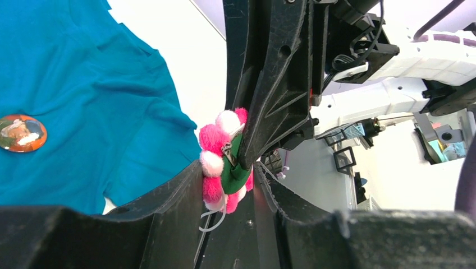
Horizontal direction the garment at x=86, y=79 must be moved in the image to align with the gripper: right.
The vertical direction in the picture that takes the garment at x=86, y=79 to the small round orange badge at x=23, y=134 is down.
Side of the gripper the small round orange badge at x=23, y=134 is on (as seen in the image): left
